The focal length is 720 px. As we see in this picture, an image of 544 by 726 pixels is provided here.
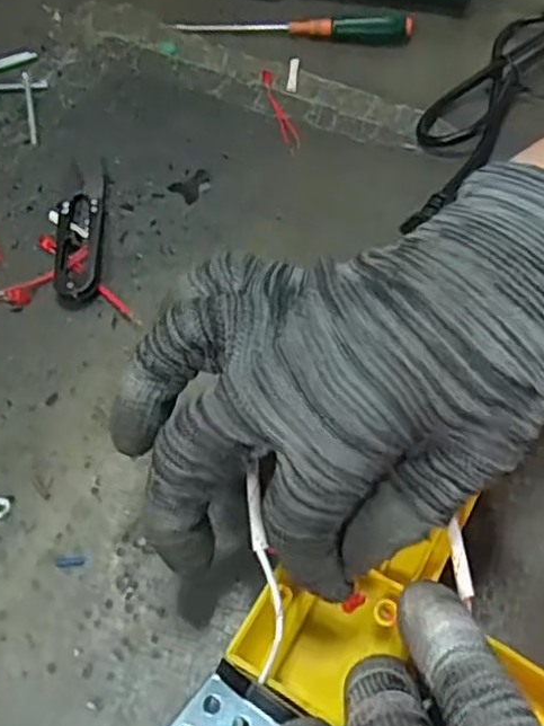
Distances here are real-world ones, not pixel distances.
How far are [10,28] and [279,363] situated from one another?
36.1 cm

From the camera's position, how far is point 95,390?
31.0cm

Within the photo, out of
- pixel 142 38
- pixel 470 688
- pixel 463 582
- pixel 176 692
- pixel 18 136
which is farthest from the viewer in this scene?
pixel 142 38

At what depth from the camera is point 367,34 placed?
0.428 meters

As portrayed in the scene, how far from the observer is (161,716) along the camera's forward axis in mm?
250

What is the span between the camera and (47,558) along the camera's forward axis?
0.275m

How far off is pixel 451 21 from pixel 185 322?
1.150ft

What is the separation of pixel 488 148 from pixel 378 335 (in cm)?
24.0

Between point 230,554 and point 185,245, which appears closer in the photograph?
point 230,554

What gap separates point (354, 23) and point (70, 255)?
0.758 ft

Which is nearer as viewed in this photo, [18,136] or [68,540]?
[68,540]

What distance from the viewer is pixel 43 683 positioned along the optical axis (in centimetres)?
25.4

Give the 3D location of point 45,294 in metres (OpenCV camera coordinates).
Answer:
(-0.105, -0.032, 0.334)

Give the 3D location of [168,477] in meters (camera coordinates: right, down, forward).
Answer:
(-0.029, 0.031, 0.208)

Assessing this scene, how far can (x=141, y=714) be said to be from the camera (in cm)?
25.0

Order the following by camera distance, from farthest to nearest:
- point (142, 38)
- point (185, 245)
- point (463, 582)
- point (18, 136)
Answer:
point (142, 38), point (18, 136), point (185, 245), point (463, 582)

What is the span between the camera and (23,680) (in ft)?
0.836

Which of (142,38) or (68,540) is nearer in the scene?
(68,540)

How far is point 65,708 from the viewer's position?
0.250m

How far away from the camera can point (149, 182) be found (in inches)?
14.55

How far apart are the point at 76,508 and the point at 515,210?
0.634 ft

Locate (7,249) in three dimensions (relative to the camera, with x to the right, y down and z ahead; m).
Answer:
(-0.128, -0.056, 0.347)

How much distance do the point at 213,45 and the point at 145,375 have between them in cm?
29.5
